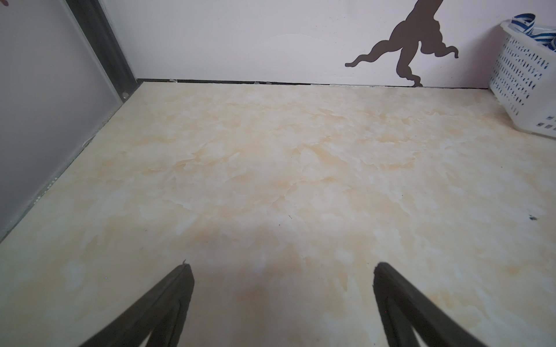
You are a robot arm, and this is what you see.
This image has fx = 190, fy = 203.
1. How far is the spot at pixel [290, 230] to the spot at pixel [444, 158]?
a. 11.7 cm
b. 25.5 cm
b. 25.5 cm
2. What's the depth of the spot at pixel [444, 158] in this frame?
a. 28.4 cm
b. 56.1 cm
a. 28.4 cm
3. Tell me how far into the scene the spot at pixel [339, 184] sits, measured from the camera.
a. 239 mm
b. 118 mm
a. 239 mm
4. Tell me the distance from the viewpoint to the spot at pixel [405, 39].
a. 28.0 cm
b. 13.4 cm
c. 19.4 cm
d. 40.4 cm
d. 40.4 cm
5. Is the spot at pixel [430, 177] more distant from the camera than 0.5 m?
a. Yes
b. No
b. No
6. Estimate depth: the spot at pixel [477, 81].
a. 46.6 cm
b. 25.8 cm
a. 46.6 cm
